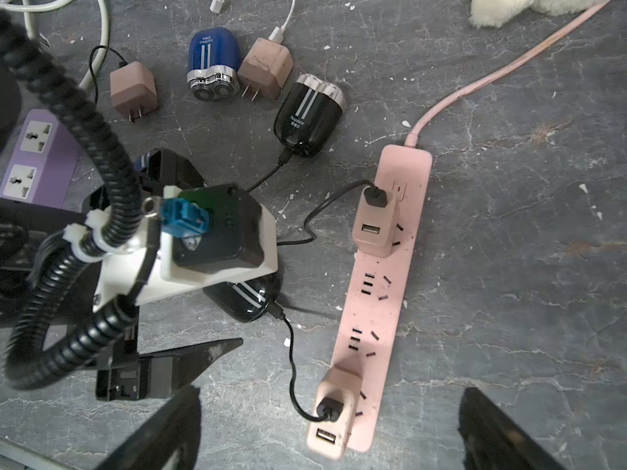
gripper tip distance to the purple power strip located at (39,172) (cm)	40
gripper tip distance to the beige adapter located at (327,436) (cm)	12
gripper tip distance to the pink power strip located at (380,275) (cm)	15
